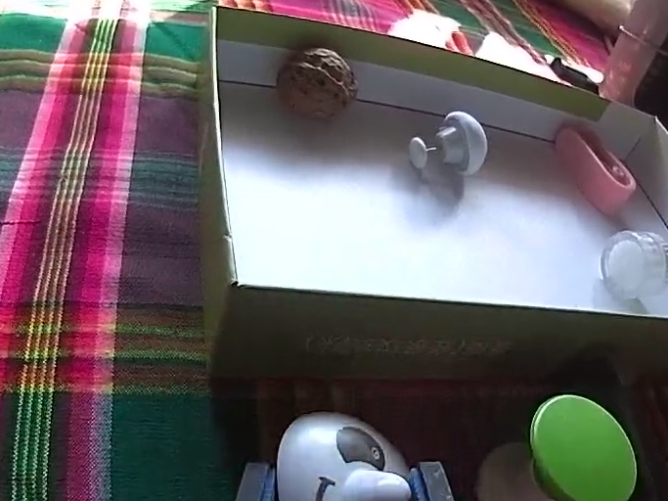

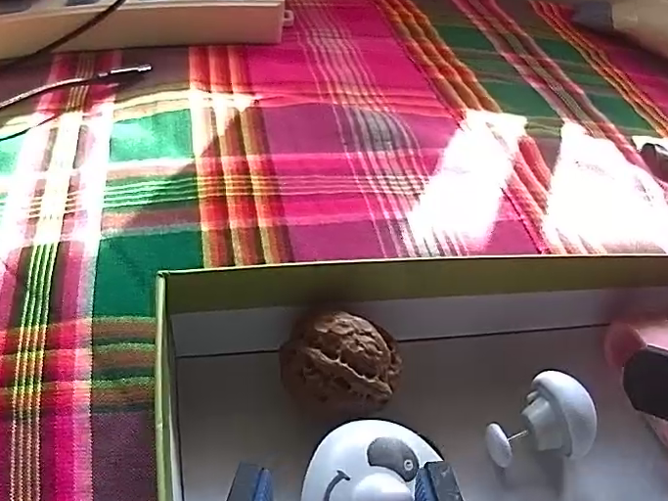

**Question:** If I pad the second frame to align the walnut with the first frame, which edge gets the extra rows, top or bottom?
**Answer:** Bottom

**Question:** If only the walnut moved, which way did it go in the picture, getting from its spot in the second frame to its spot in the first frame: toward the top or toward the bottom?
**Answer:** Toward the top

